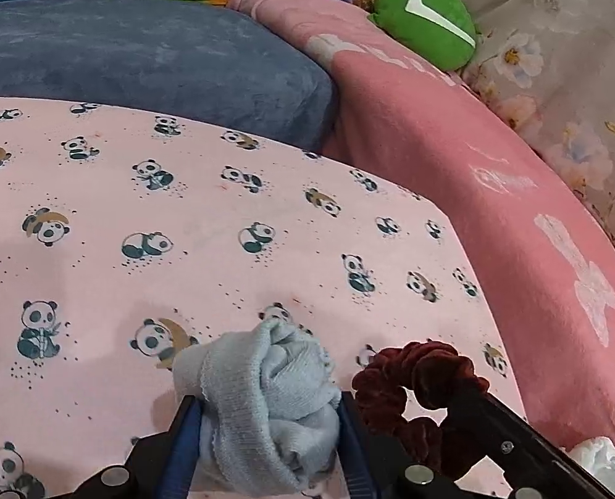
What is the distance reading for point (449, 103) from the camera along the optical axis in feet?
2.27

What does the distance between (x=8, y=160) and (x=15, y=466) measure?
0.22 m

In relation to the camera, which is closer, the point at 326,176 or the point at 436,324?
the point at 436,324

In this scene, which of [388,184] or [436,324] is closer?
[436,324]

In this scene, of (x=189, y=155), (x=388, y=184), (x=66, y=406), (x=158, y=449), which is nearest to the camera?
(x=158, y=449)

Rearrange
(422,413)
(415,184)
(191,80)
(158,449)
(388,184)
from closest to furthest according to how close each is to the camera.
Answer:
(158,449), (422,413), (388,184), (191,80), (415,184)

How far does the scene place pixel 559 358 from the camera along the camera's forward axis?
1.307 feet

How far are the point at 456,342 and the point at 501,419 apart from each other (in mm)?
183

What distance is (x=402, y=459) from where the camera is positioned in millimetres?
76

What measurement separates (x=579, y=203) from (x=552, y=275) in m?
0.63

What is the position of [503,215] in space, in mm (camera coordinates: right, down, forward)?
(260, -53, 458)

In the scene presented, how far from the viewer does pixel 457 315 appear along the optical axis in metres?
0.33

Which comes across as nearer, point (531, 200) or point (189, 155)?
point (189, 155)

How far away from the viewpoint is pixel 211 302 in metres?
0.22

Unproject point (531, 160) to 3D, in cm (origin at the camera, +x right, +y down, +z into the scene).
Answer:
(55.9, -24.1, 81.3)

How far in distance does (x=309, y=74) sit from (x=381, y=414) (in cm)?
60.0

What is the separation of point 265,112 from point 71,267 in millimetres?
469

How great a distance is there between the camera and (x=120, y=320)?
0.604 feet

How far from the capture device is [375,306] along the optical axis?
0.920 ft

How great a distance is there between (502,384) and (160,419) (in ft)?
0.94

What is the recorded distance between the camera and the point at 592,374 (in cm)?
36.6

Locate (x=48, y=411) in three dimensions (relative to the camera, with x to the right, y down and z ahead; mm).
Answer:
(-121, 72, 135)

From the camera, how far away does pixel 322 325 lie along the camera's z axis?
0.24m
